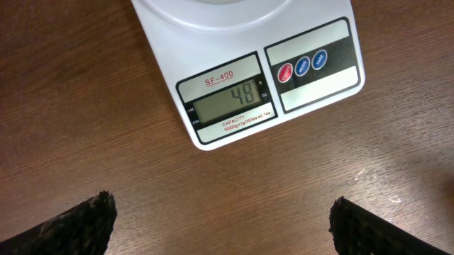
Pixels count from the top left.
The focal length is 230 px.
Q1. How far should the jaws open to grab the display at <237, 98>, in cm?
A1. 1.8cm

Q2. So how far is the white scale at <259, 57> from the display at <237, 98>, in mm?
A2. 35mm

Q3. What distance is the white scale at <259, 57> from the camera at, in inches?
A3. 7.0in

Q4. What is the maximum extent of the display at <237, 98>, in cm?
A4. 5.1cm

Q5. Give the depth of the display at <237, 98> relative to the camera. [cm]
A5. 18.5cm

